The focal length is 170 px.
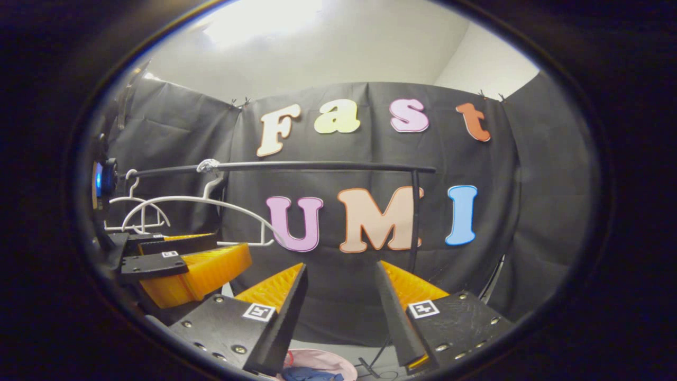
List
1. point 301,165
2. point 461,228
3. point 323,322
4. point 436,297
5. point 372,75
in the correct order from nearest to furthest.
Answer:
1. point 436,297
2. point 301,165
3. point 461,228
4. point 323,322
5. point 372,75

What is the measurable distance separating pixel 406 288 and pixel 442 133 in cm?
81.8

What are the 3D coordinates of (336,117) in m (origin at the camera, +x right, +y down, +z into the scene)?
(-0.014, -0.448, 0.774)

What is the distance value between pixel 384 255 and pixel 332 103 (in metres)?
0.894

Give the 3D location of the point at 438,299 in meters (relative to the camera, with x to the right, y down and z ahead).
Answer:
(0.056, 0.067, 0.065)

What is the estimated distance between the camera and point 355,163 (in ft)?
1.128

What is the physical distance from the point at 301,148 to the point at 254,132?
1.335 ft

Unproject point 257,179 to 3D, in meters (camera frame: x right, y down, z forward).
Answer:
(-0.440, -0.097, 0.830)

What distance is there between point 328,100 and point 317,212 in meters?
0.688

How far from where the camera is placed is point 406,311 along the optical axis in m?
0.065

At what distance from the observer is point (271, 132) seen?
2.815 ft

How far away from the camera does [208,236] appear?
0.708m

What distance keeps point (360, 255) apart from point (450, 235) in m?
0.415

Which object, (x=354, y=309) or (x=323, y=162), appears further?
(x=354, y=309)

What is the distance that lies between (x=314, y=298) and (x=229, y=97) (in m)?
1.794

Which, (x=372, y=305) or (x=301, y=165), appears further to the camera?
(x=372, y=305)

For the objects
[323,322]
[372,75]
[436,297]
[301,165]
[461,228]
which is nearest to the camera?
[436,297]

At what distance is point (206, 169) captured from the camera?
0.267 m

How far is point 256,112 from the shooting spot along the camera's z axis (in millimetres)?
929

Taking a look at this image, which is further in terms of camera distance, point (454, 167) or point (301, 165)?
point (454, 167)

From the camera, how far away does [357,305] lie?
649 mm

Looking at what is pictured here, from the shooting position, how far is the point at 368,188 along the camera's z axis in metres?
0.695

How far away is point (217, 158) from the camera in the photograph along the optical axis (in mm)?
809
